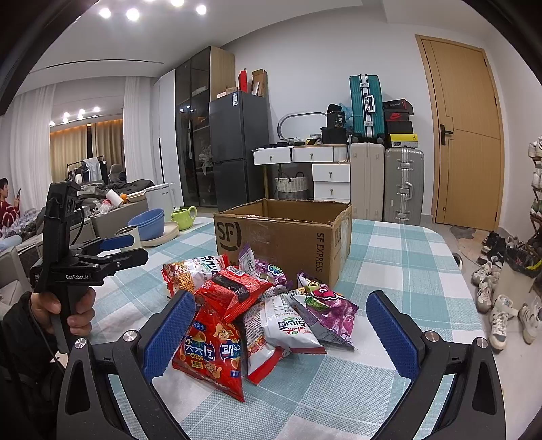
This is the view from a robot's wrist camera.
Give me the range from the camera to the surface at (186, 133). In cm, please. The camera is 310.9 centimeters from the surface at (186, 133).
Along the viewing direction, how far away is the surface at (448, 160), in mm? I'd say 1936 millimeters.
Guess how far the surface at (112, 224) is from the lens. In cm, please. Close to 108.1 centimeters.
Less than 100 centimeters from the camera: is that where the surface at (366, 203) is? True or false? false
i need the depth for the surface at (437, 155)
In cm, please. The camera is 199.0 centimeters from the surface at (437, 155).
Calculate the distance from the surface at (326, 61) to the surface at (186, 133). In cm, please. About 259.0 centimeters, straight-line.
